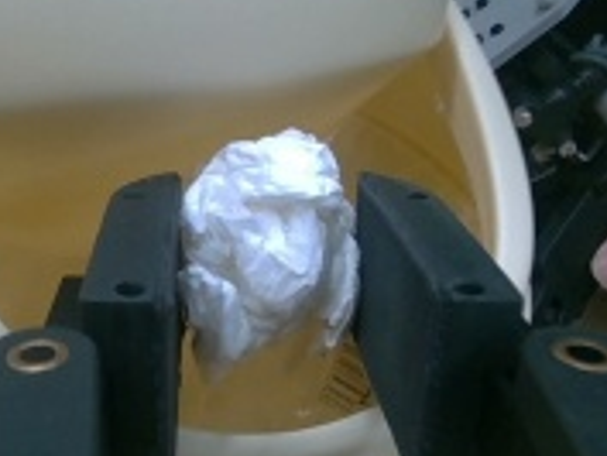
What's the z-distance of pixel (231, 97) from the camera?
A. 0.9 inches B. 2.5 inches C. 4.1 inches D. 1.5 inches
C.
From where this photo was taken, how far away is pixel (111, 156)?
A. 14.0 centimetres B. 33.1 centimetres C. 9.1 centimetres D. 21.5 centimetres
C.
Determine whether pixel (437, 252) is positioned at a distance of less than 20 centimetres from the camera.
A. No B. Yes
B.
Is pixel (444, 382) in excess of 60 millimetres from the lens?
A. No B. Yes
B.
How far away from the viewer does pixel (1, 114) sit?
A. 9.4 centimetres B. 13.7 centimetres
A.
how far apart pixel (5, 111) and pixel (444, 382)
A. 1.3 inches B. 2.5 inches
B.
